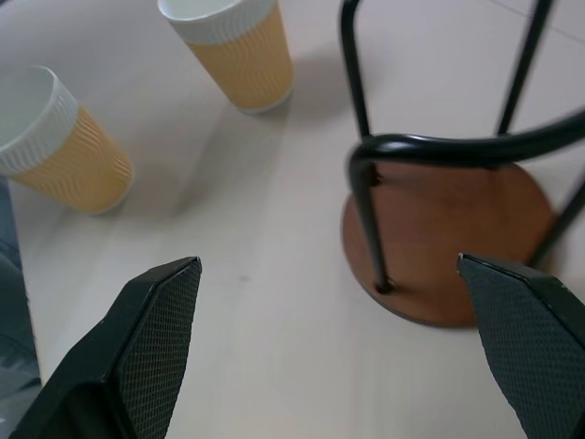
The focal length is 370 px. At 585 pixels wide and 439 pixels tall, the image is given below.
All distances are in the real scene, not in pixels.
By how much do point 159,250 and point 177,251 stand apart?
0.048 feet

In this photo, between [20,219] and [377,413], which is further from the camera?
[20,219]

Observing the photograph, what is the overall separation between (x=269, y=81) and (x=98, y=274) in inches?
7.10

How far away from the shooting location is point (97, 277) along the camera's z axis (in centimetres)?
25.4

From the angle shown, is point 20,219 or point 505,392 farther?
point 20,219

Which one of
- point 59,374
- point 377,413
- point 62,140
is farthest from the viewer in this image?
point 62,140

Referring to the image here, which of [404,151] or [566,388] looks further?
[404,151]

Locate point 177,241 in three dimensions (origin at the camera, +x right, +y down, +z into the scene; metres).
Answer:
(-0.077, 0.015, 0.247)

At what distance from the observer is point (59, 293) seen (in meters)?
0.26

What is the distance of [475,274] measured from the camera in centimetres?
9.6

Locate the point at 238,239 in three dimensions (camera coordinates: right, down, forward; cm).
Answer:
(-3.4, 1.3, 23.5)

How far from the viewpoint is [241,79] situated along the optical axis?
254mm

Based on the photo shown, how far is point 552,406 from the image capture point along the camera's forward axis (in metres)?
0.07

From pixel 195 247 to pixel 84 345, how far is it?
18.1 centimetres

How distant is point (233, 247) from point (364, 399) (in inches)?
4.51

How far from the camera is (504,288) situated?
0.08m

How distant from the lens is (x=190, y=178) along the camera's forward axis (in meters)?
0.27

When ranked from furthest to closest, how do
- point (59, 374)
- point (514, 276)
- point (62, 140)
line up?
point (62, 140), point (514, 276), point (59, 374)

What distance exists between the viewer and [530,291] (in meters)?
0.07

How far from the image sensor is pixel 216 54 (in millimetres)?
235

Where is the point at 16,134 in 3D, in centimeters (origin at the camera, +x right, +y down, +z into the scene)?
(-18.2, -5.6, 24.0)

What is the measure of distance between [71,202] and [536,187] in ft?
0.95

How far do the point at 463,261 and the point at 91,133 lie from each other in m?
0.23
